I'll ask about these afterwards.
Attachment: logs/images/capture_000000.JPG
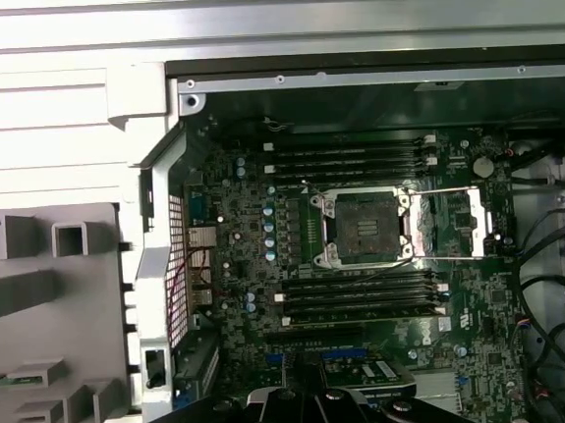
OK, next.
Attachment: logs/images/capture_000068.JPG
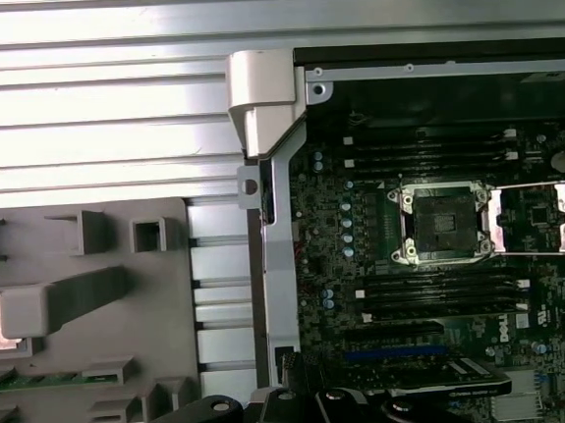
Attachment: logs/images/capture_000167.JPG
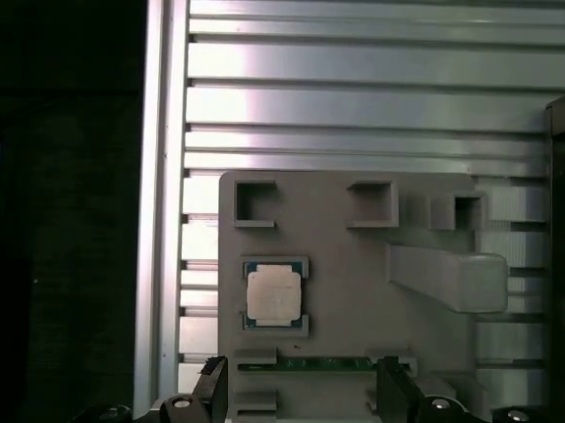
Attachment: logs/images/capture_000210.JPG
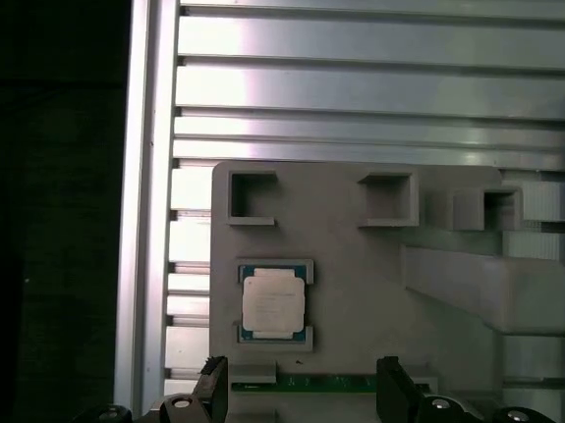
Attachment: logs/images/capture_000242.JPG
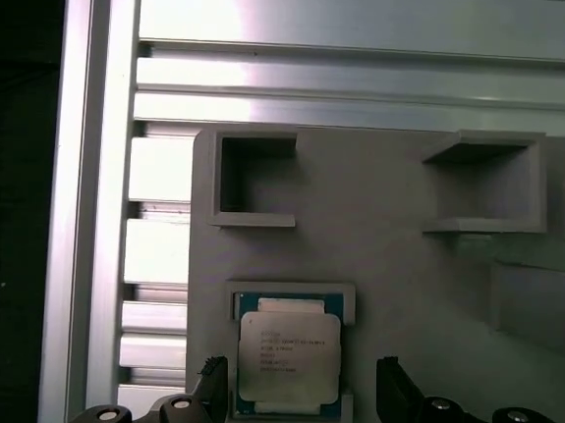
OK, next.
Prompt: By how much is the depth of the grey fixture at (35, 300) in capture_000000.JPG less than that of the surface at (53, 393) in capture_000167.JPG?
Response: 31.5 inches

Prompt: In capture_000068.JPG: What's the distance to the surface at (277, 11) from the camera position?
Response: about 15.0 inches

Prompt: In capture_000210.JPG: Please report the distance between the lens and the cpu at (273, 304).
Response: about 10.7 inches

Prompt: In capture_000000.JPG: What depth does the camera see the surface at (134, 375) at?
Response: about 14.6 inches

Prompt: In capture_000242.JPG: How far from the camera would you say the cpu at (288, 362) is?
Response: about 6.4 inches

